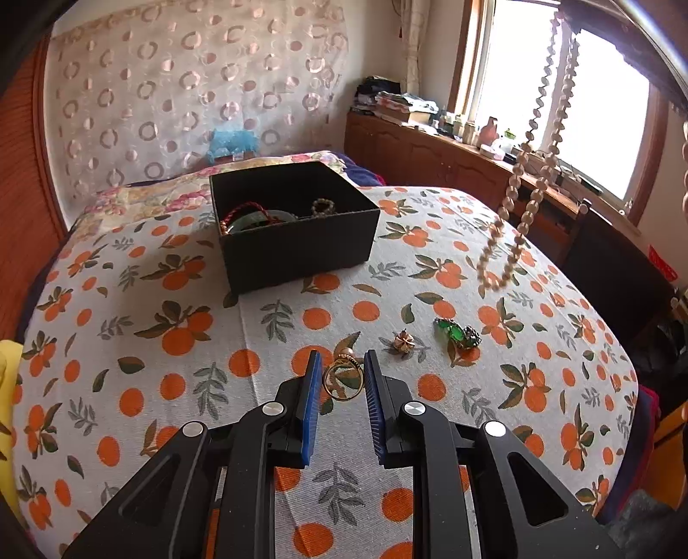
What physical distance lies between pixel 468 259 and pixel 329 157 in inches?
51.40

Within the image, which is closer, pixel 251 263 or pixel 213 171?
pixel 251 263

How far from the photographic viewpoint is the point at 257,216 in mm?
243

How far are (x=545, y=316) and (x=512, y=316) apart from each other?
0.06m

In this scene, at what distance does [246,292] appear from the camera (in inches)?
7.86

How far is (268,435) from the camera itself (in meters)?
0.07

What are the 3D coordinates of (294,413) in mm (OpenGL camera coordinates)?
(-16, -39, -77)

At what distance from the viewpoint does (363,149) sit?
6.326 feet

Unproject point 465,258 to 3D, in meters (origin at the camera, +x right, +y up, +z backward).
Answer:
(0.139, 0.039, -0.278)

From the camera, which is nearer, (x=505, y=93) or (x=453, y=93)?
(x=505, y=93)

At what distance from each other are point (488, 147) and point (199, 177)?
1510mm

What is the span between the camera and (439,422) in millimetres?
64

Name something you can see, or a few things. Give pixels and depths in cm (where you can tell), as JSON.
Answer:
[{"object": "gold ring", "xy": [341, 382]}, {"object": "cluttered wooden sideboard", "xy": [452, 158], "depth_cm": 128.0}, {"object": "orange-print cloth", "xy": [171, 301], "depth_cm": 18.3}, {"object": "black open box", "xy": [297, 240], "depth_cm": 18.9}]

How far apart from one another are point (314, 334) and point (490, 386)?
137mm

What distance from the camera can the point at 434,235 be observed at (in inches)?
11.94

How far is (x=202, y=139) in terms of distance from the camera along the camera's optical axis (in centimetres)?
150.8

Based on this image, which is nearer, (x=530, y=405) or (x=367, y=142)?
(x=530, y=405)

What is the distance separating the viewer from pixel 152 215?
82.8cm
